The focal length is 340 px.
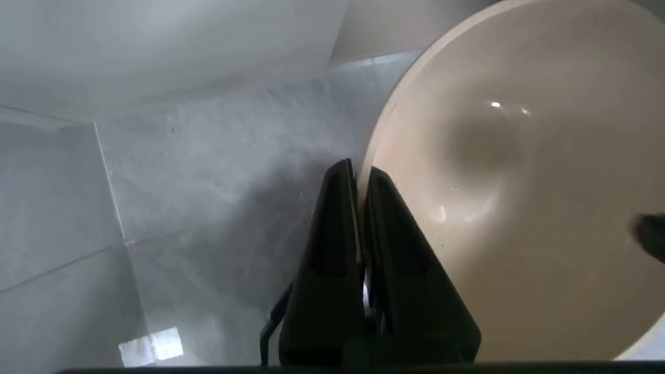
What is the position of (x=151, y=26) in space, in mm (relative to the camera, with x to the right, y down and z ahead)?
(-145, -128, 268)

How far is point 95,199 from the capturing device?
62.3 cm

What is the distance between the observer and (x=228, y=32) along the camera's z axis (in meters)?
0.312

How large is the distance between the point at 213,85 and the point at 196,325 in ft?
1.700

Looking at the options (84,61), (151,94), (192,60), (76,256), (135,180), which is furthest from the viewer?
(135,180)

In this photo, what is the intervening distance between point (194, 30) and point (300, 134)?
423 mm

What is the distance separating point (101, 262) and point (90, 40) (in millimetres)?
486

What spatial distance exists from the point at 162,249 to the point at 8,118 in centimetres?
35.5

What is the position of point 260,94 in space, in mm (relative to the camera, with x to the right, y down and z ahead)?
(-147, -192, 695)

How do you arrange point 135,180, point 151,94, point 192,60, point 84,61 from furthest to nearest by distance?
point 135,180
point 151,94
point 192,60
point 84,61

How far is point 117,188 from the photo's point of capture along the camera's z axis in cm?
67.0

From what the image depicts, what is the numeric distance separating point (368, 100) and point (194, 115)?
363 millimetres

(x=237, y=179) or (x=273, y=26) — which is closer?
(x=273, y=26)

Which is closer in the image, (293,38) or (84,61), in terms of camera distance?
(84,61)

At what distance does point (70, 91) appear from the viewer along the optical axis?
0.363 metres

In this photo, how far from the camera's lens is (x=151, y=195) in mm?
680

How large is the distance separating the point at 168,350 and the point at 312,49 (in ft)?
2.251

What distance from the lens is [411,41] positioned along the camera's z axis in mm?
594

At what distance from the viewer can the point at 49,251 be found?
0.500 metres

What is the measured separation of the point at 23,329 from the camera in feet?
1.434

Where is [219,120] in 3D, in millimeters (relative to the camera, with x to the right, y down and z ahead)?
(-230, -137, 687)

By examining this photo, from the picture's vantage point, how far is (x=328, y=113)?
0.713 m
